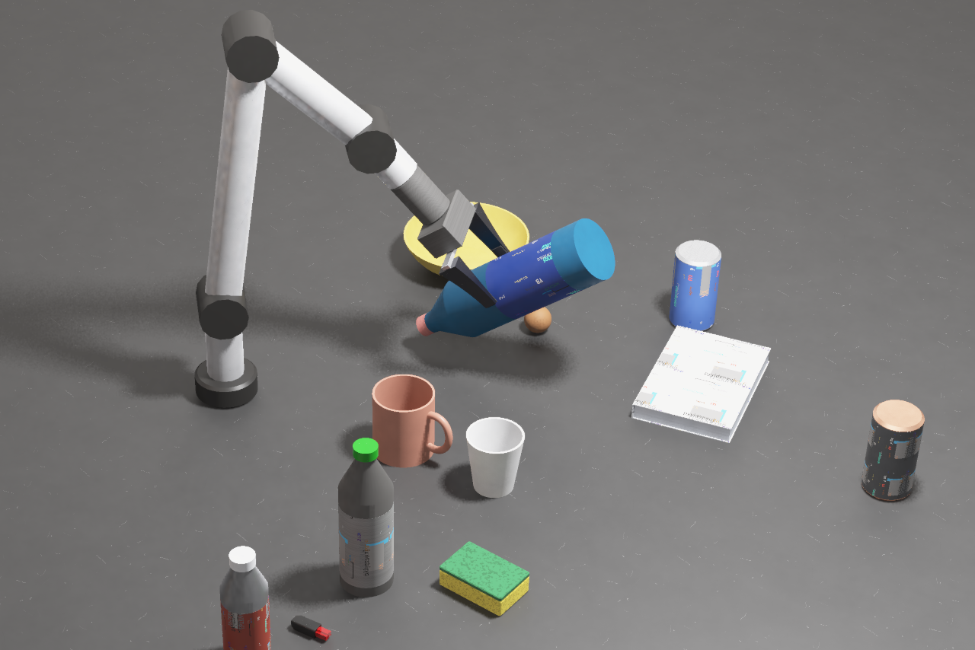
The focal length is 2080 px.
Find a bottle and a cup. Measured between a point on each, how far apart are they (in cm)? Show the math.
Bottle: at (366, 524), depth ≈ 247.4 cm
Cup: at (494, 455), depth ≈ 264.8 cm
Difference across the image ≈ 16.9 cm
Depth difference = 264.8 − 247.4 = 17.4 cm
Distance = √(difference across the image² + depth difference²) = √(16.9² + 17.4²) = 24.3 cm
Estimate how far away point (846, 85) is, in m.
3.650
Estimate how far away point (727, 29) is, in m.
3.816
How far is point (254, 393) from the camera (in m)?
2.856
